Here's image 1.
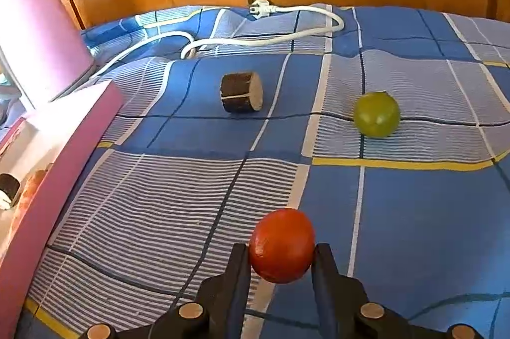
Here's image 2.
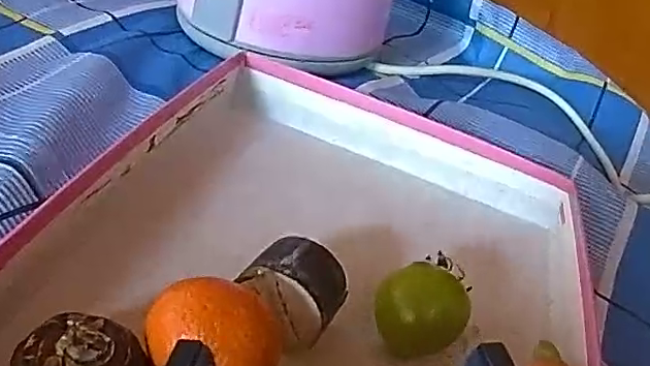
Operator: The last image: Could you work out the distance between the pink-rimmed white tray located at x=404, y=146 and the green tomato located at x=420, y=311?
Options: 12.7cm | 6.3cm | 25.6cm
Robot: 12.7cm
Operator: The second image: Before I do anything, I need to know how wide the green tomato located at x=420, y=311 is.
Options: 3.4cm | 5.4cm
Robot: 3.4cm
